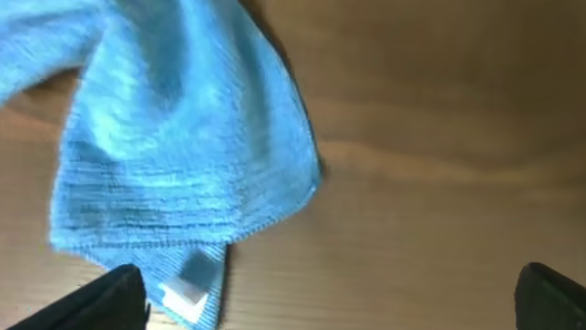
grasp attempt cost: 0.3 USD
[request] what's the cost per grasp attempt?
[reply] 0.3 USD
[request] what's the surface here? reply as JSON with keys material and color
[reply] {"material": "wood-look", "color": "brown"}
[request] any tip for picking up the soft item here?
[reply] pinch a fold or edge and lift
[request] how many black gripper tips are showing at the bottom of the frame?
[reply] two
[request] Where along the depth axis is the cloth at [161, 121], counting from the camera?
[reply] 21.9 centimeters or so.
